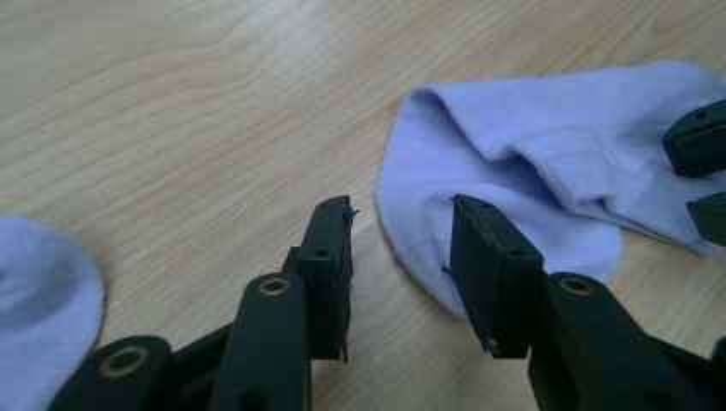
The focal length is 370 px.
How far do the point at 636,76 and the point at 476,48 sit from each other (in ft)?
0.205

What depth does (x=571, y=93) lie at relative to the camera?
142mm

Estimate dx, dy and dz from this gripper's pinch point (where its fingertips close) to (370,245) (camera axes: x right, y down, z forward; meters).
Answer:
(-0.007, 0.005, 0.007)

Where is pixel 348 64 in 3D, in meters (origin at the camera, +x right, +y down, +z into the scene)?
(-0.006, -0.060, 0.157)

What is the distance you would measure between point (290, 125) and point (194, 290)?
0.220ft

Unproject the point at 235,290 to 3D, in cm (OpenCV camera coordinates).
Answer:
(-3.9, 2.5, 11.2)

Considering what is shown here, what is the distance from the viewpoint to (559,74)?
0.160m

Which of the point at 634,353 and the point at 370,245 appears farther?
the point at 370,245

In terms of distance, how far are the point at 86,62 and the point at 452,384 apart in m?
0.182

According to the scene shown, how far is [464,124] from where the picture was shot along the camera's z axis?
0.420ft

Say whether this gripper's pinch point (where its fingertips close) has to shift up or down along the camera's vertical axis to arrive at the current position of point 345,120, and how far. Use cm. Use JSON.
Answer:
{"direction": "up", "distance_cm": 4.0}

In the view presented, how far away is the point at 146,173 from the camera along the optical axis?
0.129 metres

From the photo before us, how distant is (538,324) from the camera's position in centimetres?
7.0

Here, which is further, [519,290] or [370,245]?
[370,245]

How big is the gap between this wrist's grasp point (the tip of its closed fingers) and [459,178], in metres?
0.032

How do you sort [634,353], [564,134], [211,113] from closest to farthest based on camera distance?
[634,353], [564,134], [211,113]

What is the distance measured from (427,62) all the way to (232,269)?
4.55 inches

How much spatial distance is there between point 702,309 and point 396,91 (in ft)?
0.417

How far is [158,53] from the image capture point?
0.155 meters

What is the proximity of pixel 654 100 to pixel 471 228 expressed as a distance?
108mm

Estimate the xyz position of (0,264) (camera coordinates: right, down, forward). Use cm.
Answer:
(-9.3, 1.5, 9.5)

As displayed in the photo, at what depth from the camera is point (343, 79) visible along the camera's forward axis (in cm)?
15.3

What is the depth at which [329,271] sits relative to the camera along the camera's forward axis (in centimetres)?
7.2

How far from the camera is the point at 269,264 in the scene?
0.381 ft

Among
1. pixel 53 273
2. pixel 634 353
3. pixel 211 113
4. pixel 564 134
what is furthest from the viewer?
pixel 211 113

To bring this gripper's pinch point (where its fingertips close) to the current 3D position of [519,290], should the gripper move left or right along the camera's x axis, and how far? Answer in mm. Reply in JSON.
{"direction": "right", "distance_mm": 20}

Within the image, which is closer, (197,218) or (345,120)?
(197,218)
